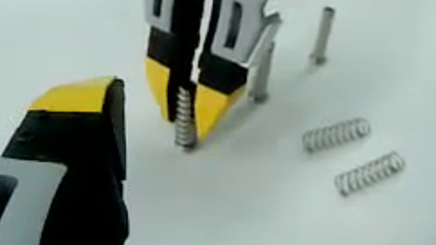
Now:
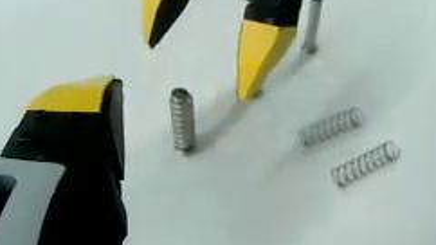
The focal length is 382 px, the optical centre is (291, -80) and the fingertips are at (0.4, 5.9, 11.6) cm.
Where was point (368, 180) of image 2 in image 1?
[371, 190]
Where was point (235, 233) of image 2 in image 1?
[234, 231]
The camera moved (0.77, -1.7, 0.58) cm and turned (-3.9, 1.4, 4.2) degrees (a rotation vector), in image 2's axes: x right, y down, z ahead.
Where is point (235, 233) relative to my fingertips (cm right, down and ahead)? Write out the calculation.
Same point in image 1: (234, 231)
Lens distortion: too large to triangulate
Depth ≈ 17.1 cm
Right of the camera ≈ -3.4 cm
Down from the camera ≈ 19.0 cm
From the fingertips = (right, down, depth) - fingertips = (-3.4, 19.0, 17.1) - (0.4, 5.9, 11.6) = (-3.8, 13.1, 5.5) cm
Between the fingers? no
